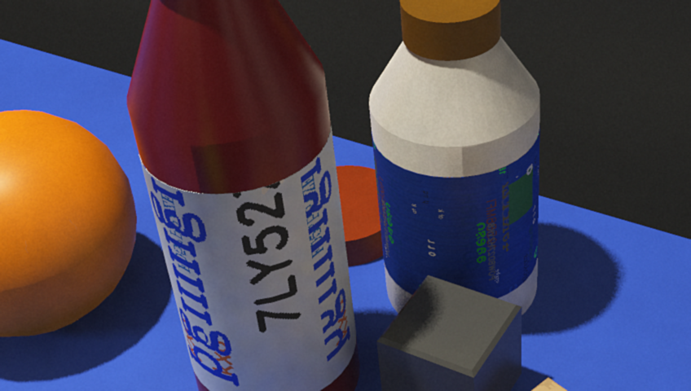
What depth would a depth sensor at the camera report for the surface at (x=2, y=212)? Its depth is about 14.6 inches.
So which is further, the surface at (x=171, y=327) or the bottle at pixel (x=457, y=155)? The surface at (x=171, y=327) lies farther out.
Compute the depth of the surface at (x=204, y=374) in camera coordinates. 14.4 inches from the camera.
Say the depth of the block at pixel (x=451, y=341). Estimated at 13.8 inches.
Does the surface at (x=429, y=27) appear deeper in the image than the surface at (x=134, y=169)? nope
Camera distance of the surface at (x=278, y=205)? About 12.4 inches from the camera.
depth from camera for the surface at (x=124, y=307) That's 16.8 inches.
